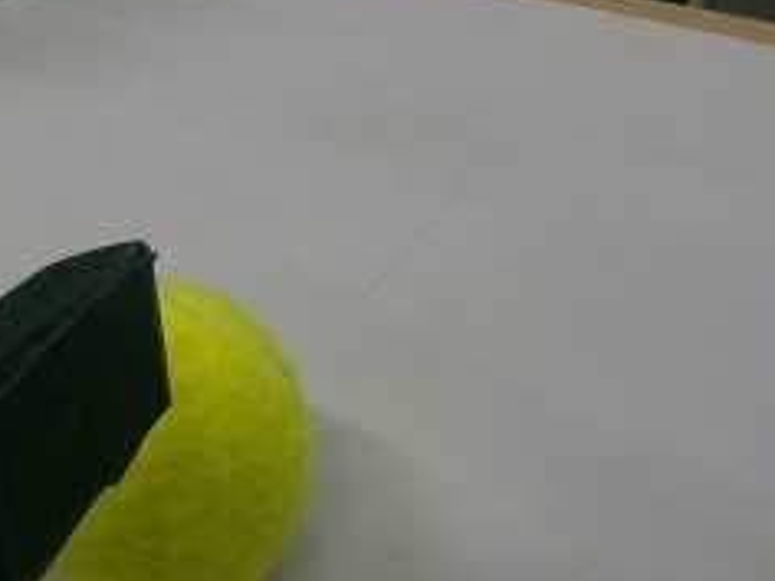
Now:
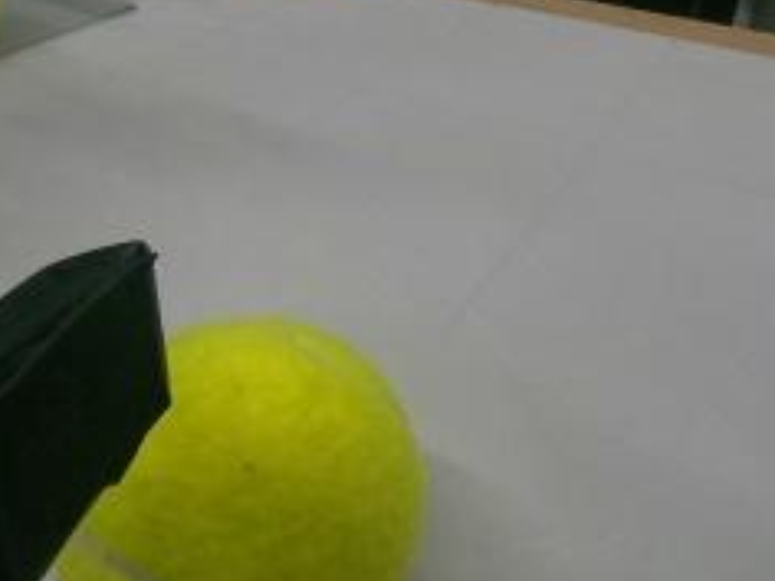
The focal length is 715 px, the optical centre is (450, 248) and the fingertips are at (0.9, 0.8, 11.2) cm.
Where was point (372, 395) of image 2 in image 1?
[251, 351]
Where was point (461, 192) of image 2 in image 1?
[387, 160]
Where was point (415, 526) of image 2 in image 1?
[297, 483]
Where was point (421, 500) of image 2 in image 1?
[306, 457]
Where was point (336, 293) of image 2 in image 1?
[251, 260]
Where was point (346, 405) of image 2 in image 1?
[219, 359]
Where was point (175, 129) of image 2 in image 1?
[96, 98]
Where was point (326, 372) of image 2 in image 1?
[201, 327]
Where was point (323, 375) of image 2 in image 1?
[196, 330]
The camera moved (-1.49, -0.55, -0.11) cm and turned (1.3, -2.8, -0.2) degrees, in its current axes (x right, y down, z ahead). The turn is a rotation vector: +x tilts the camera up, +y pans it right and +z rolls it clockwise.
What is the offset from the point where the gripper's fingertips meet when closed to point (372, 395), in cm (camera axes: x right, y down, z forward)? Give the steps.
In image 1: (251, 351)
Lens distortion: small
Corrected for the turn = (251, 351) rotated by (-1.3, 2.8, 0.2) degrees = (287, 366)
Disparity in x = 287 - 372 = -85 px
Pixels from centre = 287 - 450 = -163 px
Depth = (focal length · move right - pixels from centre · move ahead) / disparity = (715 · (-1.49) - (-163) · (-0.11)) / (-85) = (-1065.35 - 17.93) / (-85) = -1083.28 / (-85) = 12.7 cm
Right of the camera = (x - centre x) · depth / focal length = (372 - 450) · 12.7 / 715 = -1.4 cm
Down from the camera = (y - centre y) · depth / focal length = (395 - 248) · 12.7 / 715 = 2.6 cm
Offset = (right, down, depth) - fingertips = (-1.4, 2.6, 12.7) - (0.9, 0.8, 11.2) = (-2.3, 1.8, 1.5) cm
Would closing now pinch that exact spot? no
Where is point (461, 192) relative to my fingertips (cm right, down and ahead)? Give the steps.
In image 1: (387, 160)
Lens distortion: small
Corrected for the turn = (387, 160) rotated by (-1.3, 2.8, 0.2) degrees = (422, 177)
Disparity in x = 422 - 461 = -39 px
Pixels from centre = 422 - 450 = -28 px
Depth = (focal length · move right - pixels from centre · move ahead) / disparity = (715 · (-1.49) - (-28) · (-0.11)) / (-39) = (-1065.35 - 3.08) / (-39) = -1068.43 / (-39) = 27.4 cm
Right of the camera = (x - centre x) · depth / focal length = (461 - 450) · 27.4 / 715 = 0.4 cm
Down from the camera = (y - centre y) · depth / focal length = (192 - 248) · 27.4 / 715 = -2.1 cm
Offset = (right, down, depth) - fingertips = (0.4, -2.1, 27.4) - (0.9, 0.8, 11.2) = (-0.5, -2.9, 16.2) cm
Would closing now pinch that exact spot? no
